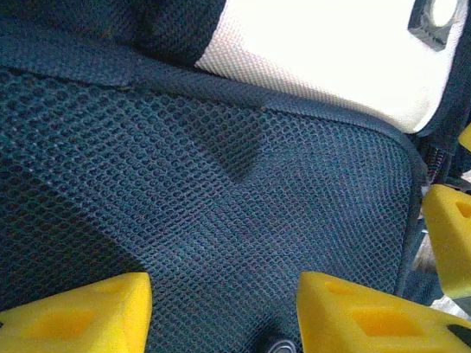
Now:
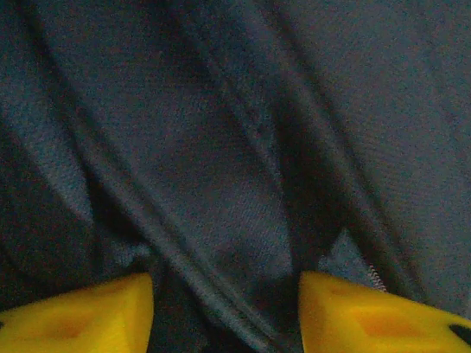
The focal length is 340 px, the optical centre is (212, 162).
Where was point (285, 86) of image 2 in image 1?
out of view
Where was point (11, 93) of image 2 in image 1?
out of view
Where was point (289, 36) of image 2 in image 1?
out of view
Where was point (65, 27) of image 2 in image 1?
out of view
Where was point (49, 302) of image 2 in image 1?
on the gripper
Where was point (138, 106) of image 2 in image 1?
out of view
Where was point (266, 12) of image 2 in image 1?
out of view
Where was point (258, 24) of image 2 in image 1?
out of view
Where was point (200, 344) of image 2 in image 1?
out of view
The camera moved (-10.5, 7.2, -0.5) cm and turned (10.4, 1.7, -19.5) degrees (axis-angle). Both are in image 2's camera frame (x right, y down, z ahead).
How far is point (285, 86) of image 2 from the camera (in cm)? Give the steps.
In image 1: out of view, so can't triangulate
Depth ~ 7.4 cm
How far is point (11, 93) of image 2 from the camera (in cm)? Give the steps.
In image 1: out of view, so can't triangulate
Depth ~ 6.2 cm
